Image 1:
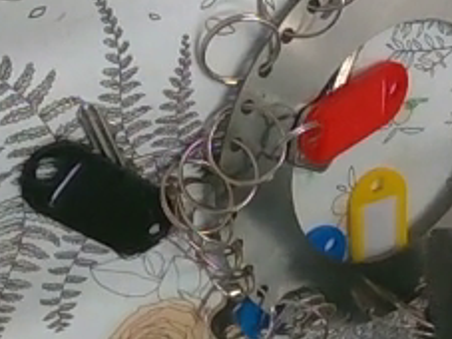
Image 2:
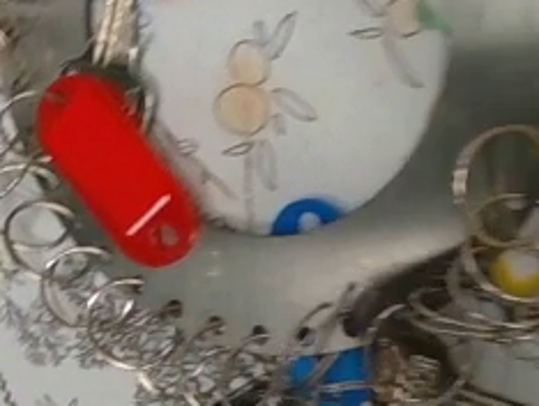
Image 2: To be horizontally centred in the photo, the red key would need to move right.
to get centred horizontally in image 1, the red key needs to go left.
